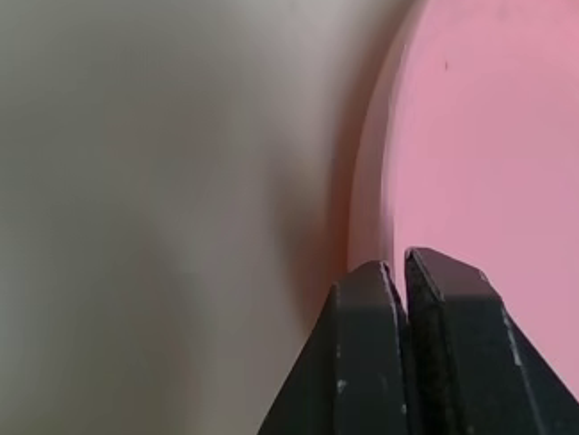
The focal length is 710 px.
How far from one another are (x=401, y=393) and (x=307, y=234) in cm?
7.7

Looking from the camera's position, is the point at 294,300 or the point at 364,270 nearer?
the point at 364,270

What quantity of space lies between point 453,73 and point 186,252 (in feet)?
0.28

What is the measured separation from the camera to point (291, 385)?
69 millimetres

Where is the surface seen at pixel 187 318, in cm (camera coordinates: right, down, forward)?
(-1.7, 1.7, 11.9)

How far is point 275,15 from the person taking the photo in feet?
0.49

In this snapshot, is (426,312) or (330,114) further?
(330,114)

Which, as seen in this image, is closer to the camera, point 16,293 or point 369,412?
point 369,412

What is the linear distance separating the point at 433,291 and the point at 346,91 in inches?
3.47

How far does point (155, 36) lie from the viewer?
12.7 centimetres

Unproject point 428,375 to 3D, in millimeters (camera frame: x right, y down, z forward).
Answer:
(14, 16, 71)

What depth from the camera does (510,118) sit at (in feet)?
0.60

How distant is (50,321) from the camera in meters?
0.10

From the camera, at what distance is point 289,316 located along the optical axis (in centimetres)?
13.3

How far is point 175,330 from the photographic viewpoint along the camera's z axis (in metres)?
0.12

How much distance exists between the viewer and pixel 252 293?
0.13 m

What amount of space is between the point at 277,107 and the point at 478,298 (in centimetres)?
7.9

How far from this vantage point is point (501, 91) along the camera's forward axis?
0.592 feet

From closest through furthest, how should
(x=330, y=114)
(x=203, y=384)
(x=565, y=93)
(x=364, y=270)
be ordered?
(x=364, y=270) < (x=203, y=384) < (x=330, y=114) < (x=565, y=93)

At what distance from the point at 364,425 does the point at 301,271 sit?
0.08 meters

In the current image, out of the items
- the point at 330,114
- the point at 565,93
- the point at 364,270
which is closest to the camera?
the point at 364,270

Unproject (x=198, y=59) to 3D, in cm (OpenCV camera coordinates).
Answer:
(-1.7, -2.9, 13.2)

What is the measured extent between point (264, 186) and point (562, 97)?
11.0 cm
